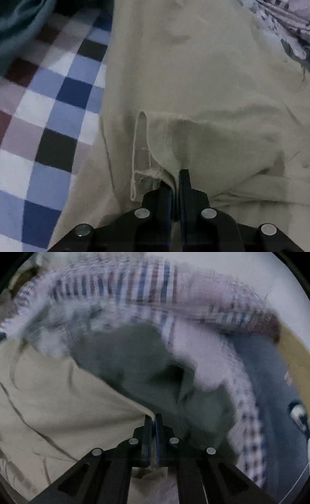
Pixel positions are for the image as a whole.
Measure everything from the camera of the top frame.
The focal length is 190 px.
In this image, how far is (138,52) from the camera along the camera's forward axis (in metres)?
0.149

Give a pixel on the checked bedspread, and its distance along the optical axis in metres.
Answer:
(21, 135), 0.106 metres

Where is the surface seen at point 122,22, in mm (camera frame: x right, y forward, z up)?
(-30, 147, 88)

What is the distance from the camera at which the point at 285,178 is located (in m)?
0.179

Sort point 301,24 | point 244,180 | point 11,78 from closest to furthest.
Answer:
point 11,78
point 244,180
point 301,24

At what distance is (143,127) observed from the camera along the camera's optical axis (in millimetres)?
130

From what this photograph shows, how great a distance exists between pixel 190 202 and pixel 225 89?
0.135 m

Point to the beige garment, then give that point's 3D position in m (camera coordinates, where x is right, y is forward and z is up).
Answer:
(208,66), at (0.051, 0.176, 0.059)

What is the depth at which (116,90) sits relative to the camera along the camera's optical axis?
0.136 meters

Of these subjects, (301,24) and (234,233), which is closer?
(234,233)

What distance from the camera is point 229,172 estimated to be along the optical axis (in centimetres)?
14.9

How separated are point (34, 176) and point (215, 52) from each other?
193 mm

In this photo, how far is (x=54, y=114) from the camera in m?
0.126

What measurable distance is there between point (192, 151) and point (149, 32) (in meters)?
0.106

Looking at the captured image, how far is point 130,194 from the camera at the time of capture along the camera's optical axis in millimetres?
117

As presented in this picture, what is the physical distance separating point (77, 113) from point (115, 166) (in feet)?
0.163

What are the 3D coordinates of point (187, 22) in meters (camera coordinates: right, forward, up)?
(0.031, 0.170, 0.104)

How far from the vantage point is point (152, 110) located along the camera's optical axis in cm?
14.2

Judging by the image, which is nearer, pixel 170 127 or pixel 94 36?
pixel 170 127
